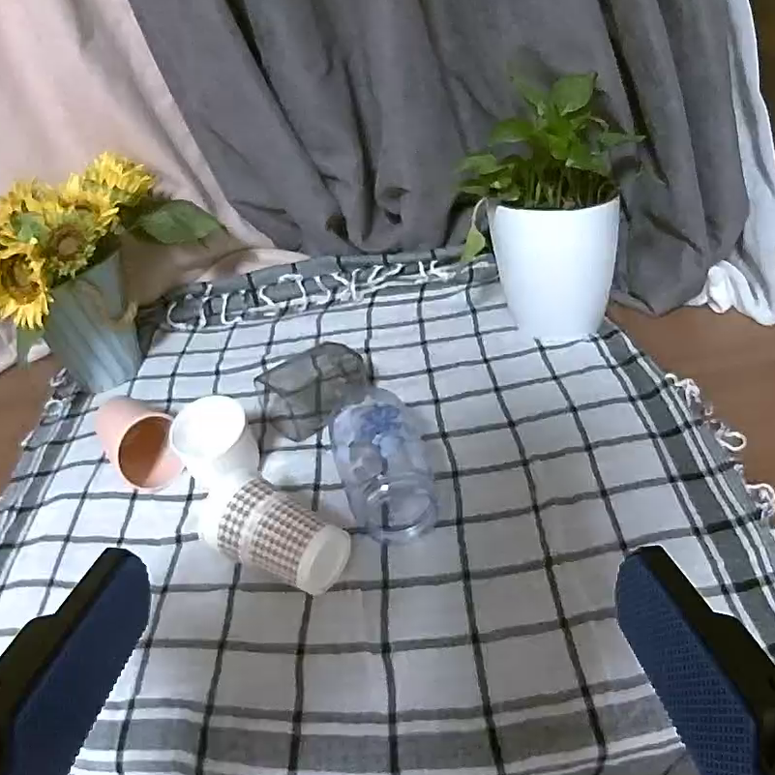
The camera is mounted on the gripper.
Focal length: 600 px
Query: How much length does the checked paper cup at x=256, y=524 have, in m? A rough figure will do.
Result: 0.11 m
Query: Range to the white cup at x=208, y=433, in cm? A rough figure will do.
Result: 48 cm
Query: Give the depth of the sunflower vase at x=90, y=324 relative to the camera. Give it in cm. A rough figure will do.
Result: 63 cm
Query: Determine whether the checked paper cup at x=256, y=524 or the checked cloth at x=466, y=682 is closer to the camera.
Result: the checked cloth
